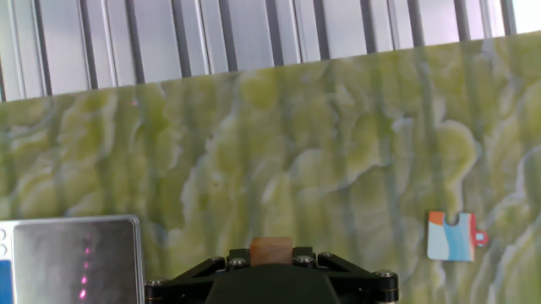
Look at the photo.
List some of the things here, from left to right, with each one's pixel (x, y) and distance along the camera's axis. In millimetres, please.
silver digital scale: [87, 260], 305 mm
puzzle piece: [457, 242], 321 mm

